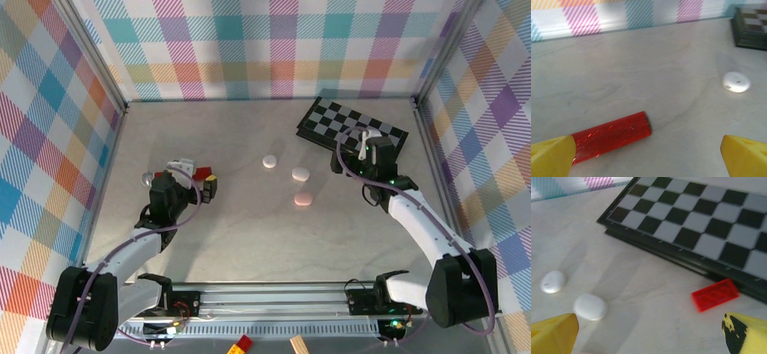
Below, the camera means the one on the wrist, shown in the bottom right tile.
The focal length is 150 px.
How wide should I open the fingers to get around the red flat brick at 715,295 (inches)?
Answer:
1.2
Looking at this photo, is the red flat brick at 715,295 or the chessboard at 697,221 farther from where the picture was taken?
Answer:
chessboard
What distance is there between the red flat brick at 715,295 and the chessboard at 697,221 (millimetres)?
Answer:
136
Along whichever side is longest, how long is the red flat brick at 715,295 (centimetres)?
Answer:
7.1
